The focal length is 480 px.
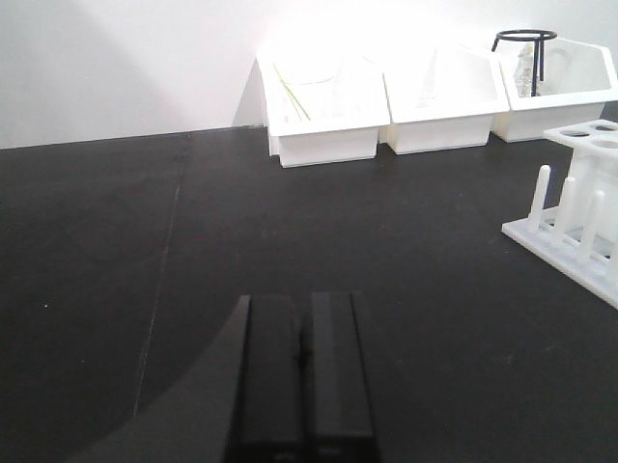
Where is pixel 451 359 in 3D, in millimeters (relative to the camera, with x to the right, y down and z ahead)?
(104, 101, 326)

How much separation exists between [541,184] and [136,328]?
36.3 centimetres

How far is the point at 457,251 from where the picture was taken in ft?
1.45

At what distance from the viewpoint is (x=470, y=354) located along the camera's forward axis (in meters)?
0.33

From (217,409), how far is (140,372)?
290 millimetres

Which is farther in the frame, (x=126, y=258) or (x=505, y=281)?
(x=126, y=258)

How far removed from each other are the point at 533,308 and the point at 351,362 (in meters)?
0.33

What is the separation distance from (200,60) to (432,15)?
38.5 cm

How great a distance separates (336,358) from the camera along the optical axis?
0.09 m

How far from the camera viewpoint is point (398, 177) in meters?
0.59

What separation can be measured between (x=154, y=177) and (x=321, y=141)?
0.23 metres

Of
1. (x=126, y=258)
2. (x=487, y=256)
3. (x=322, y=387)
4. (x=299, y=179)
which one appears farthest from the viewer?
(x=299, y=179)

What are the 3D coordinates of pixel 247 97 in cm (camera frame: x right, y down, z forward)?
(-8.6, -19.2, 80.5)

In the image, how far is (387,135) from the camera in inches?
26.49

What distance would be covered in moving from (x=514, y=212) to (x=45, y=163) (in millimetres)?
641

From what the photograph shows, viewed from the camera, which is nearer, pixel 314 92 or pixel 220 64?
pixel 314 92

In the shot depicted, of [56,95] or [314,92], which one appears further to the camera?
[56,95]

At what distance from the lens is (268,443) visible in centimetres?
7.2

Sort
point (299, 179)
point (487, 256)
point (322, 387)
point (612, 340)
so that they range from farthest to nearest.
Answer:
point (299, 179), point (487, 256), point (612, 340), point (322, 387)

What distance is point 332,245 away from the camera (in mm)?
463

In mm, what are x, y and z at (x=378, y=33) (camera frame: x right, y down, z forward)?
(130, -293, 786)

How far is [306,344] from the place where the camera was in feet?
0.30

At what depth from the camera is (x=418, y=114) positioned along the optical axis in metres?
0.61
